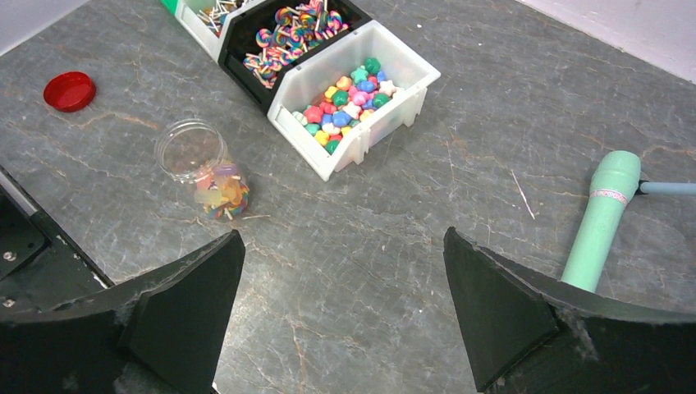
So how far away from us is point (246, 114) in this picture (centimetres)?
49.0 centimetres or so.
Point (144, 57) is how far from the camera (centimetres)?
The camera is 53.5 centimetres from point (144, 57).
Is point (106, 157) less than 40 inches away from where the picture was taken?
Yes
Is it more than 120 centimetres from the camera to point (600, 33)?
No
